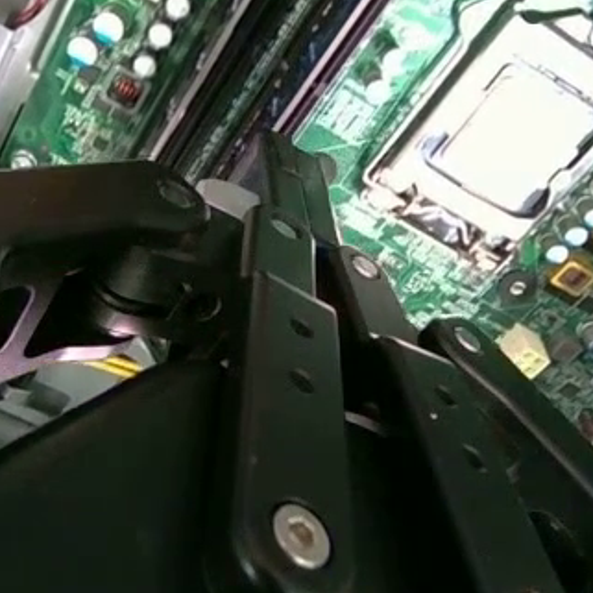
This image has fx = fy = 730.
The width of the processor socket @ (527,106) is 0.051 meters.
